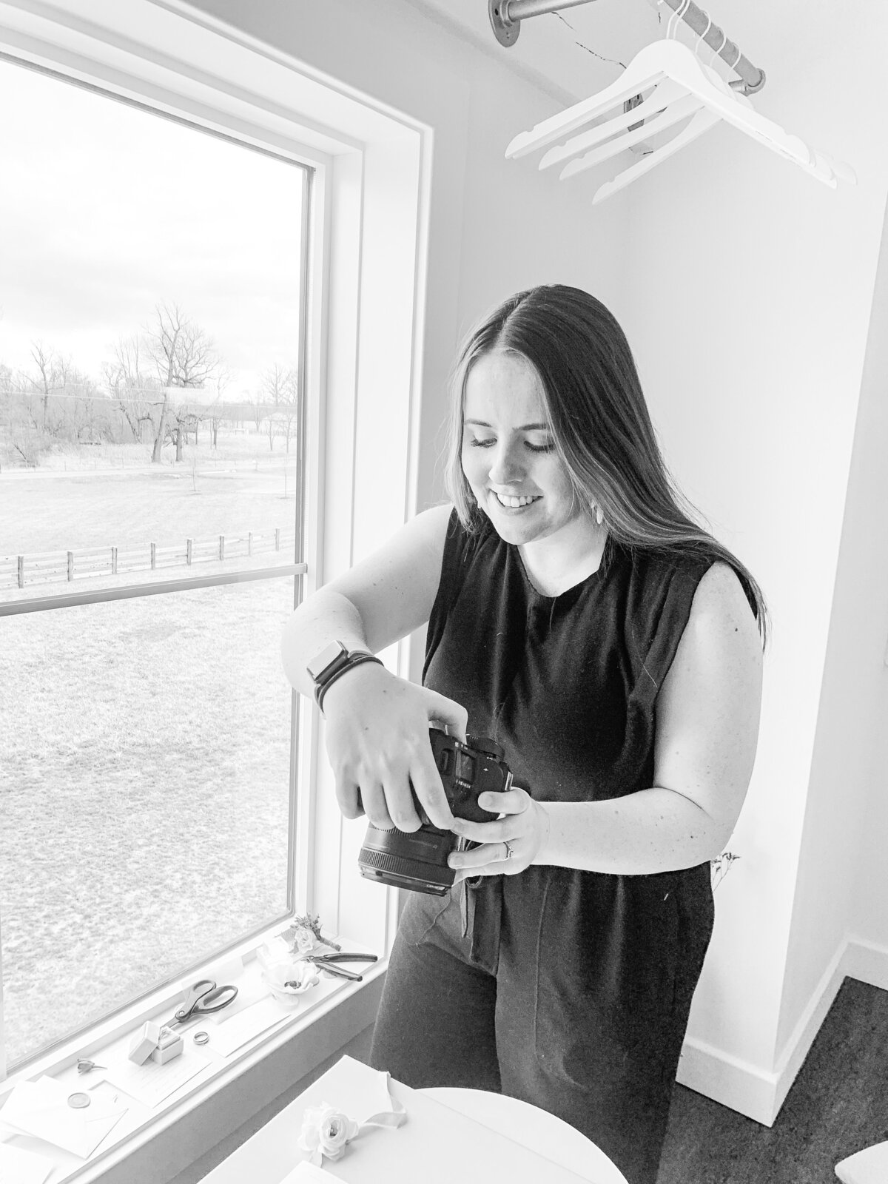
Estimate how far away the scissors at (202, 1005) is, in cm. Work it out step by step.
Edge pixels: (167, 1022), (235, 997)
Real size parallel to the image plane ~ 12.1 cm
Size in pixels = sqrt((235 - 167)**2 + (1022 - 997)**2) = 72 px
Focal length ~ 910 px
Distance from the camera = focal length * real size / size in pixels = 910 * 12.1 / 72 = 152.9 cm
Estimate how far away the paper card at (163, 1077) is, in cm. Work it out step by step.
Edge pixels: (106, 1080), (210, 1060)
Real size parallel to the image plane ~ 15.9 cm
Size in pixels = sqrt((210 - 106)**2 + (1080 - 1060)**2) = 106 px
Distance from the camera = focal length * real size / size in pixels = 910 * 15.9 / 106 = 136.5 cm
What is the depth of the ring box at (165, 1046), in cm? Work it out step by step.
Edge pixels: (173, 1030), (161, 1065)
Real size parallel to the image plane ~ 5.7 cm
Size in pixels = sqrt((173 - 161)**2 + (1065 - 1030)**2) = 37 px
Distance from the camera = focal length * real size / size in pixels = 910 * 5.7 / 37 = 140.2 cm
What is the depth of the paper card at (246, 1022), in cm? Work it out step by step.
Edge pixels: (211, 1048), (280, 1004)
Real size parallel to the image plane ~ 13.7 cm
Size in pixels = sqrt((280 - 211)**2 + (1048 - 1004)**2) = 82 px
Distance from the camera = focal length * real size / size in pixels = 910 * 13.7 / 82 = 152.0 cm
